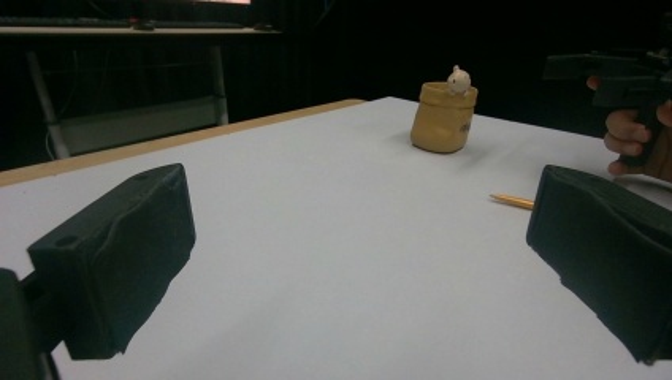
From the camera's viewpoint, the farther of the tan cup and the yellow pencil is the tan cup.
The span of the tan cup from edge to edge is seven centimetres.
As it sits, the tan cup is eight centimetres tall.
